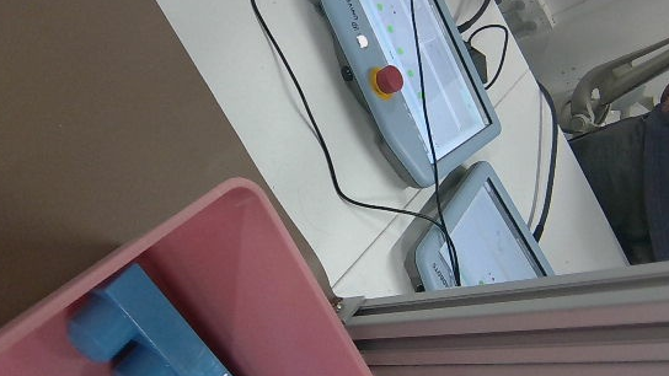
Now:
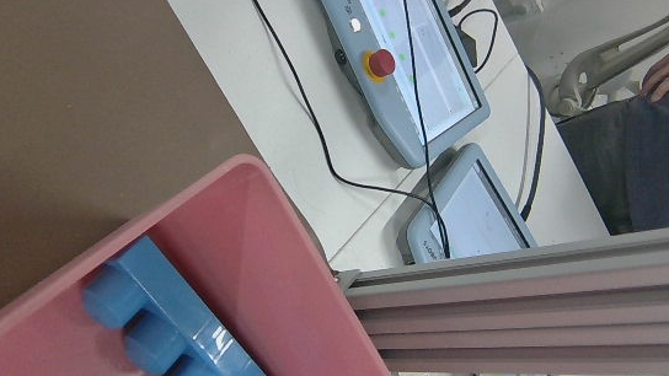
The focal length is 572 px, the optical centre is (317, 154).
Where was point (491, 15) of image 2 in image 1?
[501, 31]
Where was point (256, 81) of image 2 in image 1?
[260, 99]
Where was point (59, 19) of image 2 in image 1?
[52, 36]
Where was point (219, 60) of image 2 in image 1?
[222, 78]
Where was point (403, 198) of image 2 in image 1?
[412, 218]
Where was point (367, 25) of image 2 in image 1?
[374, 41]
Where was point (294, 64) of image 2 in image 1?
[299, 81]
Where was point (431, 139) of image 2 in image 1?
[440, 157]
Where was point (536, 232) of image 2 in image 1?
[550, 253]
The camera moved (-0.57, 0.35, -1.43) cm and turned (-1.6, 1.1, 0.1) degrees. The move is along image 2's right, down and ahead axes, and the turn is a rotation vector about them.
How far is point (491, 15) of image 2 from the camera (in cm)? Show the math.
Same point in image 1: (501, 31)
Lens distortion: small
Without the rotation = (501, 31) rotated by (1.6, -1.1, -0.1) degrees = (490, 15)
Shift in x = 490 − 491 = -1 px, too small to triangulate
Depth ≈ 93.8 cm
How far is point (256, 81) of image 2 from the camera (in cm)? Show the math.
Same point in image 1: (260, 99)
Lens distortion: small
Without the rotation = (260, 99) rotated by (1.6, -1.1, -0.1) degrees = (249, 83)
Shift in x = 249 − 256 = -7 px, too small to triangulate
Depth ≈ 55.1 cm
